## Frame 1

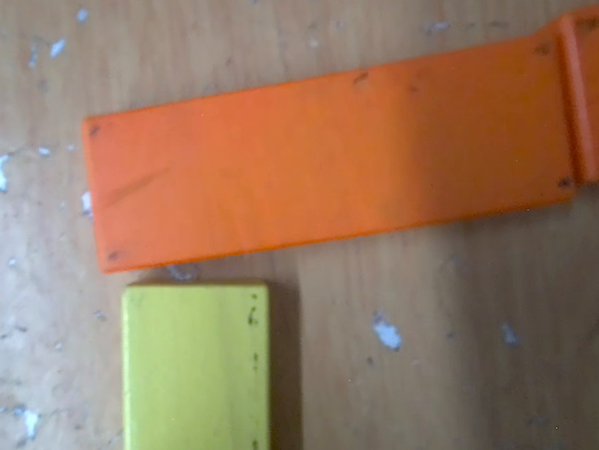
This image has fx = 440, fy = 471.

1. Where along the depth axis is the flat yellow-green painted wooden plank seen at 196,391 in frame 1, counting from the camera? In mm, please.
81 millimetres
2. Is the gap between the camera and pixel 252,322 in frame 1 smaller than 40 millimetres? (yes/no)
No
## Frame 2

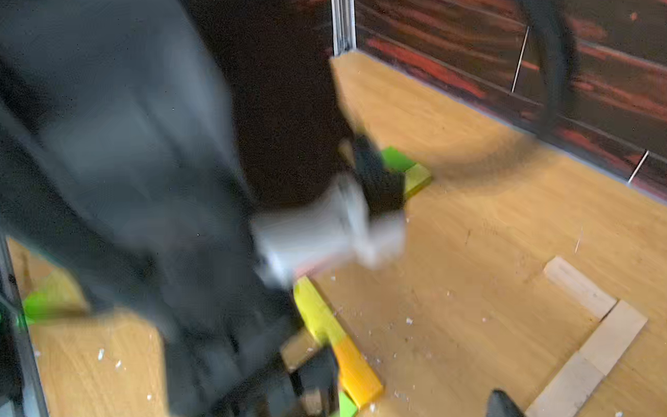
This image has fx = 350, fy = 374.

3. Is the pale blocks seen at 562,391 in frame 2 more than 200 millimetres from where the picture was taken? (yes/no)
Yes
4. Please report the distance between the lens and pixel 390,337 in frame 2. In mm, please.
372 millimetres
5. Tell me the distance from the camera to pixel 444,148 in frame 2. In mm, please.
579 millimetres
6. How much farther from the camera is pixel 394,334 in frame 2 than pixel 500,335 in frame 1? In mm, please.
268 millimetres
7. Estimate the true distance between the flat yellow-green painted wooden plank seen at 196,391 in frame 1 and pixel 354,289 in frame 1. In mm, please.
40 millimetres
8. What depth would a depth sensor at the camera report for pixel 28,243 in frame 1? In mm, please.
88 millimetres
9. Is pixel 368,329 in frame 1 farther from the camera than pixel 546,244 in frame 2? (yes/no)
No
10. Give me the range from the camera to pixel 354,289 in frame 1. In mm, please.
100 millimetres
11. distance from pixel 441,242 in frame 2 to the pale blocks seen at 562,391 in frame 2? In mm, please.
199 millimetres
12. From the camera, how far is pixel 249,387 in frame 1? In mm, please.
83 millimetres
